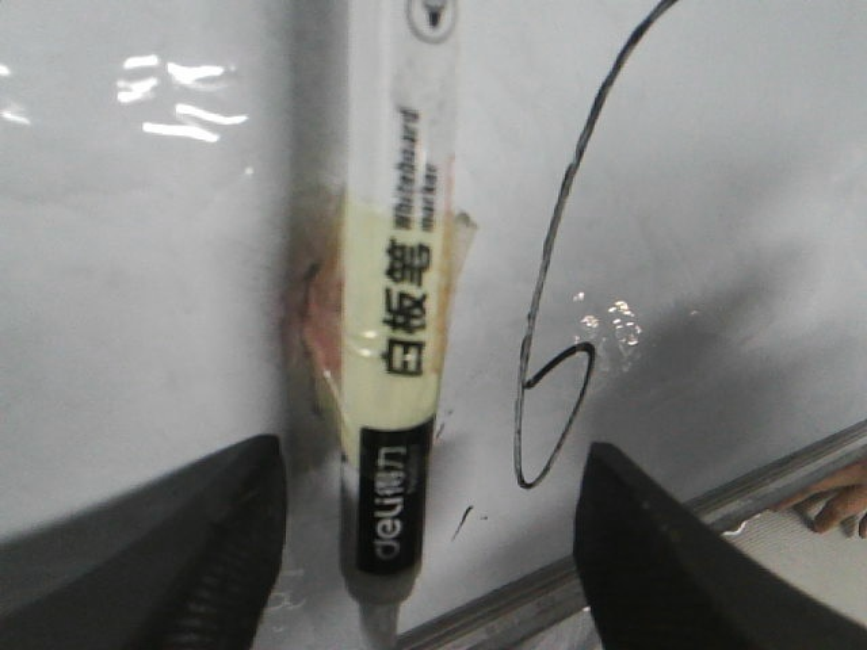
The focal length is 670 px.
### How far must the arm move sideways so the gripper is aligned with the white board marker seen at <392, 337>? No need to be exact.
Left: 6 mm.

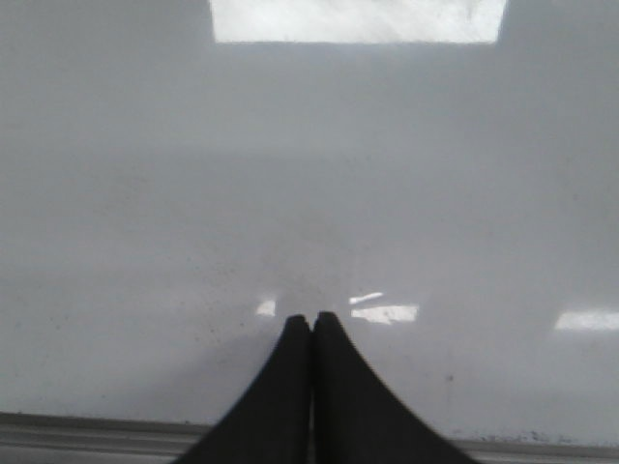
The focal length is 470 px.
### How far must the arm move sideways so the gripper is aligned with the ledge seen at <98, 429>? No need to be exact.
Left: 62 mm.

